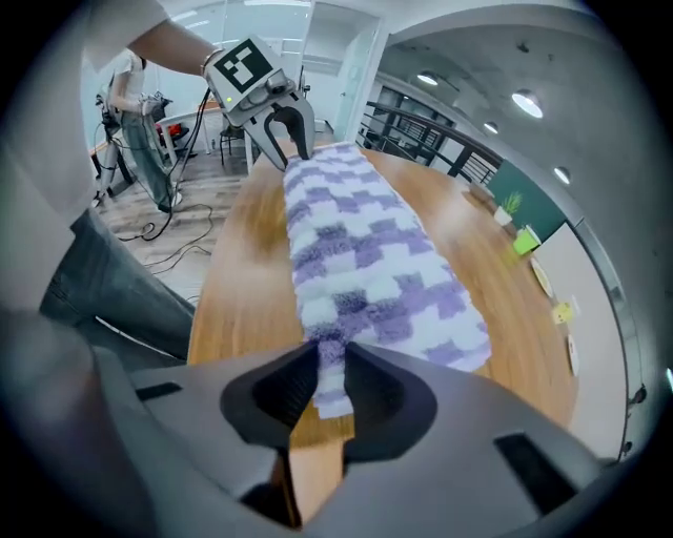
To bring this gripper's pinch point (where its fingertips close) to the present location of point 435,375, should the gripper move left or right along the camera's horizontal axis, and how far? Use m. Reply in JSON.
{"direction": "right", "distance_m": 0.052}

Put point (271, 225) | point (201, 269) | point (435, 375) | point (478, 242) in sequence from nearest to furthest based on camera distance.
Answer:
point (435, 375) < point (271, 225) < point (478, 242) < point (201, 269)

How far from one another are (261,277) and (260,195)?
0.542ft

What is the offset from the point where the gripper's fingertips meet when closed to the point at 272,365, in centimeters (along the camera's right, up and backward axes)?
(-2.4, 0.4, 3.8)

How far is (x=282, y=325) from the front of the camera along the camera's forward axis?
0.142 meters

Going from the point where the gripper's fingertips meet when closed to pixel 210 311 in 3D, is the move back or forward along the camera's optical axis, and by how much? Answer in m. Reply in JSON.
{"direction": "forward", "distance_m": 0.027}

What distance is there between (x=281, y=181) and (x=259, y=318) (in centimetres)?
26.5

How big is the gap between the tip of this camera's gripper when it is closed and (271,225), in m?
0.171

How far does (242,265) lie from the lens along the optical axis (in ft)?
0.552

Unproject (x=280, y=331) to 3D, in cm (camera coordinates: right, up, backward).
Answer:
(-5.1, -6.1, -13.9)

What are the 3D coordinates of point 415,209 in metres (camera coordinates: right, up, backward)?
(0.168, 0.119, -0.296)

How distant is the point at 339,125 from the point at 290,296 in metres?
4.684

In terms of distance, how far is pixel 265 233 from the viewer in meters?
0.199

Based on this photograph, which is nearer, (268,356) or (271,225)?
(268,356)

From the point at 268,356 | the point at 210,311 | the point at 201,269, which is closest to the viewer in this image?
the point at 268,356

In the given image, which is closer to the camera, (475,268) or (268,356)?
(268,356)

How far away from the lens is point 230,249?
0.177 m

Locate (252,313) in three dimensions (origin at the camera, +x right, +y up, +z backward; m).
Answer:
(-0.080, -0.046, -0.142)

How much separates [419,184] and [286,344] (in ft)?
1.593

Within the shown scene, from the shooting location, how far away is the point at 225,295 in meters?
0.146

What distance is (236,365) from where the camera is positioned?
0.062m

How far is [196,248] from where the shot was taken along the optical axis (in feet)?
4.716

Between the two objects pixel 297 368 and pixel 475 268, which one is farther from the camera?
pixel 475 268

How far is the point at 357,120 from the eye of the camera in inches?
104.02

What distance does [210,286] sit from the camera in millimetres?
147

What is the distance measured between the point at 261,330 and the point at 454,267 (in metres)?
0.289
